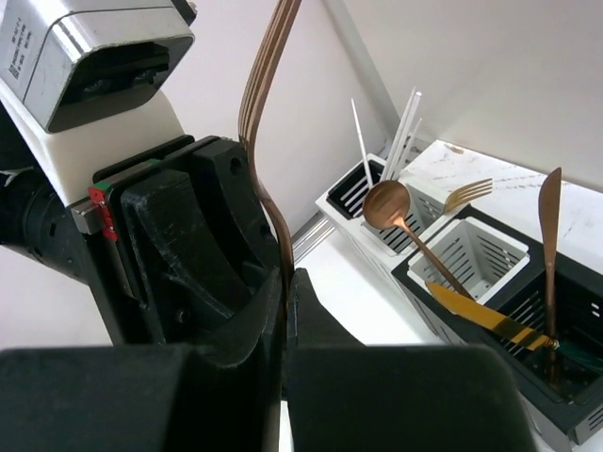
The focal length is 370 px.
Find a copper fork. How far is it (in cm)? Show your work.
Pixel: (469, 192)
Edges: (445, 203), (492, 182)
Size in the image = sqrt((492 - 445)^2 + (203 - 182)^2) = 51 px
Real size ≈ 5.0 cm
Distance from the camera = focal length * real size / size in the image = 370 * 5.0 / 51 = 36.3 cm
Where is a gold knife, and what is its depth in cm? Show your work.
Pixel: (486, 317)
Edges: (429, 290), (546, 347)
Size in the image = sqrt((546 - 429)^2 + (347 - 290)^2) = 130 px
Real size ≈ 10.7 cm
Distance from the camera = focal length * real size / size in the image = 370 * 10.7 / 130 = 30.5 cm
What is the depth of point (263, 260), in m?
0.16
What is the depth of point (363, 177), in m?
0.52
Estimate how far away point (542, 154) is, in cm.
49.0
